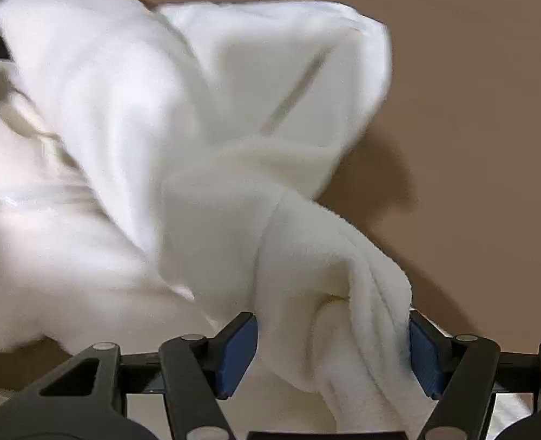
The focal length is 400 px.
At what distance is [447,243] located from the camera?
0.248 metres

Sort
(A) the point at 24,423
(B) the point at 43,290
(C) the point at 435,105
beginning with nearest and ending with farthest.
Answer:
(A) the point at 24,423 → (B) the point at 43,290 → (C) the point at 435,105

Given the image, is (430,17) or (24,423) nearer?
(24,423)

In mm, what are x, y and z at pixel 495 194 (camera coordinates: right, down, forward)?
(158, -19, 258)

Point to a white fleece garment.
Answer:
(158,136)

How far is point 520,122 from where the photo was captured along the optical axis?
0.923ft

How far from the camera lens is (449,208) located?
0.258m

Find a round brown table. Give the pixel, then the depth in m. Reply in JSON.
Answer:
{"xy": [520, 114], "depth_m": 0.284}

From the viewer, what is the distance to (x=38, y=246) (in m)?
0.213

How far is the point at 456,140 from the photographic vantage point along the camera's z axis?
0.280 m

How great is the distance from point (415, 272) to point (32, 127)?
0.279 meters

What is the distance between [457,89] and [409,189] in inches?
4.36

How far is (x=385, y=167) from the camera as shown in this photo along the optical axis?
276 millimetres

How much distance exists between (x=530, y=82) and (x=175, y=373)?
36.6 centimetres

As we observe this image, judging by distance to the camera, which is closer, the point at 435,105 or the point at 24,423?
the point at 24,423

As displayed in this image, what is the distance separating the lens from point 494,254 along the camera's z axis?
0.241m

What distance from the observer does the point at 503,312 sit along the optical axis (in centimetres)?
22.4

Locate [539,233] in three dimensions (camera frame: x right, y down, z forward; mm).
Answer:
(186, 9, 242)

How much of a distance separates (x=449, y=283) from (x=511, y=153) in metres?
0.120
